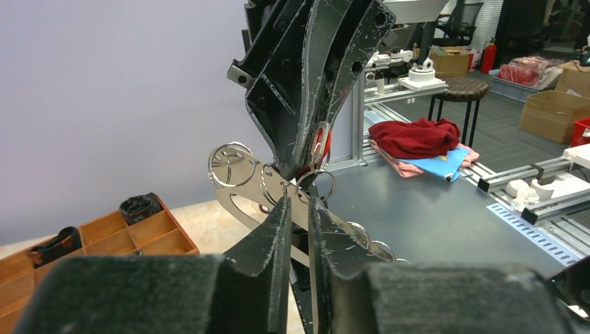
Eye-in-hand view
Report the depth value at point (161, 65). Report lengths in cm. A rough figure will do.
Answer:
Roughly 67cm.
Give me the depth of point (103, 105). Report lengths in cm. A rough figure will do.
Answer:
Roughly 68cm.
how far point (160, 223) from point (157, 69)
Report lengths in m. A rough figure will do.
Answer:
Roughly 0.35m.
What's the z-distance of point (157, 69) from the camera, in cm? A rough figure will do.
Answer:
Roughly 67cm.
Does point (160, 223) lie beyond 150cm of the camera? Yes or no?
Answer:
No.
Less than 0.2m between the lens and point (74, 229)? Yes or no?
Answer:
No.
